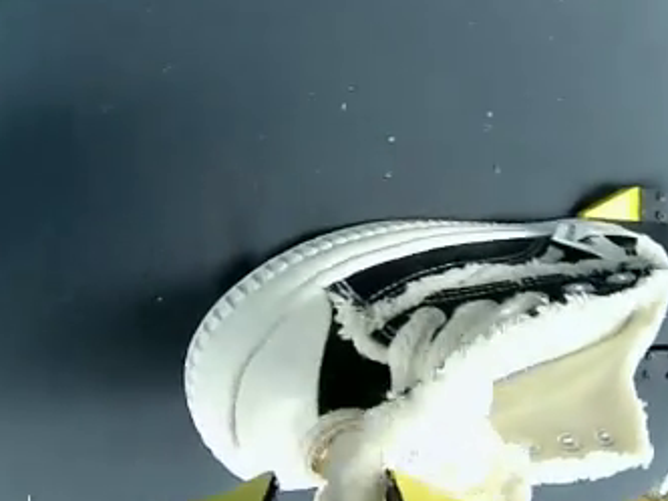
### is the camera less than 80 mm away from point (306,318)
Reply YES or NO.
NO.

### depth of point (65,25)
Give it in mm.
Around 142 mm.

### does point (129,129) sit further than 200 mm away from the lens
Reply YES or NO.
NO.

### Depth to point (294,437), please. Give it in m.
The depth is 0.156 m.

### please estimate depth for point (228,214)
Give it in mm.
Roughly 172 mm from the viewpoint.

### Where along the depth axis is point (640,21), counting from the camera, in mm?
It's 230 mm away.

